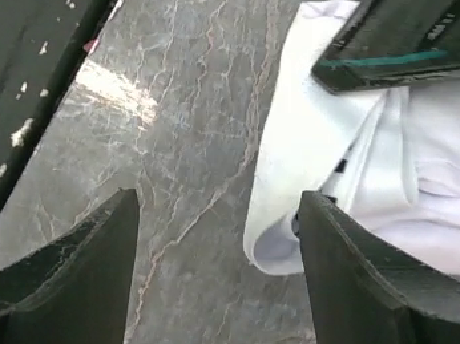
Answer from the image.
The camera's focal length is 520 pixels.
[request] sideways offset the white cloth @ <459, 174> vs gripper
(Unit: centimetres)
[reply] The sideways correction needed to align the end effector with the white cloth @ <459, 174> is 8.5cm to the right.
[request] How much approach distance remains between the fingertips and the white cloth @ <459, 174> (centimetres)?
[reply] In the pointing direction, the distance still to close between the jaws and the white cloth @ <459, 174> is 2.6cm.
